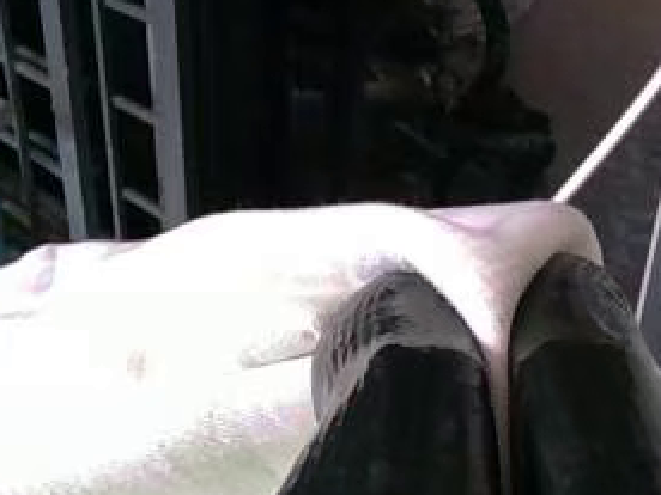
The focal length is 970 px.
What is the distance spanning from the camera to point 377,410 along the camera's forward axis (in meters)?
0.065

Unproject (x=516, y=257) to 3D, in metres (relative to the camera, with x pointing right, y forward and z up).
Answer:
(0.017, 0.084, -0.001)

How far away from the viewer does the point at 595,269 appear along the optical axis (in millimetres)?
86

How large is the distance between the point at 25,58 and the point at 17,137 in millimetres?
118

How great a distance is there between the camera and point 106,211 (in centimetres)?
130.5

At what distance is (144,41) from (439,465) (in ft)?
3.778

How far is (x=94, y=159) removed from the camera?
1265mm

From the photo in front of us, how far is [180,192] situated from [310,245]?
1.061m

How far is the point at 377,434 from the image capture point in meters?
0.064

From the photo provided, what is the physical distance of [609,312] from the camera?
0.252ft

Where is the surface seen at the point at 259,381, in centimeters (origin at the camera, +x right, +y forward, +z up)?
(-0.7, 10.4, -1.4)

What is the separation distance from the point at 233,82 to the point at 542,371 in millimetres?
1124

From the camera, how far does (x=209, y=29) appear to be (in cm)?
108.6

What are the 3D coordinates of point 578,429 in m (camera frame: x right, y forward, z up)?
(0.017, 0.063, -0.012)

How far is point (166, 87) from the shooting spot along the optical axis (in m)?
1.094

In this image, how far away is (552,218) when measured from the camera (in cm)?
9.2
